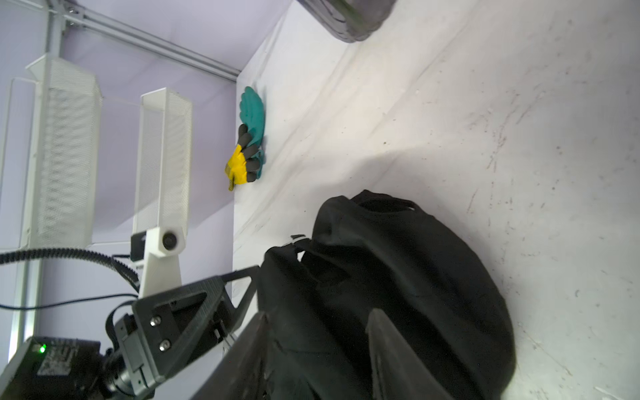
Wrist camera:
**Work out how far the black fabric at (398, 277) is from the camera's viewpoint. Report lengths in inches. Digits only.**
6.7

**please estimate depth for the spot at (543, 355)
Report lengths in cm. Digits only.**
15.5

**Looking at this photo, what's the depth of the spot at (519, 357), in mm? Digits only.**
165

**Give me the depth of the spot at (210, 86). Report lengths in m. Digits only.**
0.689

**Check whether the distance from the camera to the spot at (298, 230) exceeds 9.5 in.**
yes

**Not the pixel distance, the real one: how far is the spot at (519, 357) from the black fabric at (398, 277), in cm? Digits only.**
10.2

